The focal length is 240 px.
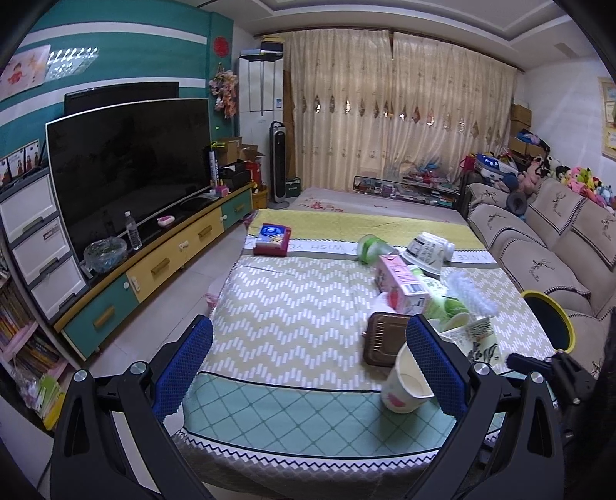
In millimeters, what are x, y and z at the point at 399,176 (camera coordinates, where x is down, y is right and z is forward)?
(-975, 1176, 2708)

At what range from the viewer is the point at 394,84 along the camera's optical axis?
2.167 metres

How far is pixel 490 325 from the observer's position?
0.249m

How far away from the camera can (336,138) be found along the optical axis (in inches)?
107.10

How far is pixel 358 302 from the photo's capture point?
370 mm

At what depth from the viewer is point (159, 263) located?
1296 millimetres

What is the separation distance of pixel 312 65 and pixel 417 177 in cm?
193.7

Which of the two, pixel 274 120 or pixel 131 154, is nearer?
pixel 131 154

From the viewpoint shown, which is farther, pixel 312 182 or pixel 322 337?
pixel 312 182

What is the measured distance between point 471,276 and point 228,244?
1.829 m

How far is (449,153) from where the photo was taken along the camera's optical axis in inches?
93.71

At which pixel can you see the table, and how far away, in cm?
[292,407], 22.5 cm

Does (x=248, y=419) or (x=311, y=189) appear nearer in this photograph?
(x=248, y=419)

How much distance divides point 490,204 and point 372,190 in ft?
4.441

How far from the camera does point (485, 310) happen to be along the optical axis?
0.229 meters

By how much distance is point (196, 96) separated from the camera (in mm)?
1776

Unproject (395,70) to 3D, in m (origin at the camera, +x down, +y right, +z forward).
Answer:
(-2.193, 1.072, 2.048)

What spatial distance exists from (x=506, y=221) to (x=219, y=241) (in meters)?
2.426
